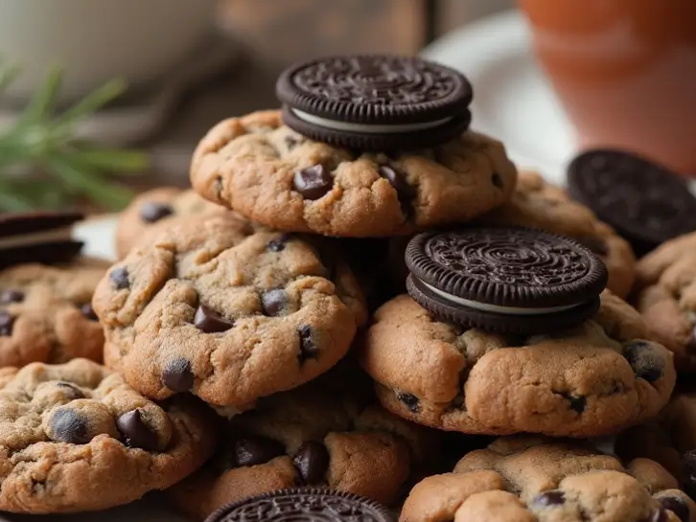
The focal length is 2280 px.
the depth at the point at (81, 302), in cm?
54.0 cm
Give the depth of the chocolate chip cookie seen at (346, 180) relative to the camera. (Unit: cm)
49.8 cm
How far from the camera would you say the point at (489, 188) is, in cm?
50.8 cm
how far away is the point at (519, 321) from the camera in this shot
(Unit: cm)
48.0 cm
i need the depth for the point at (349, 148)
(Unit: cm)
50.6 cm
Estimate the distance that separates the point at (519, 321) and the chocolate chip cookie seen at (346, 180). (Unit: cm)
5.1 cm
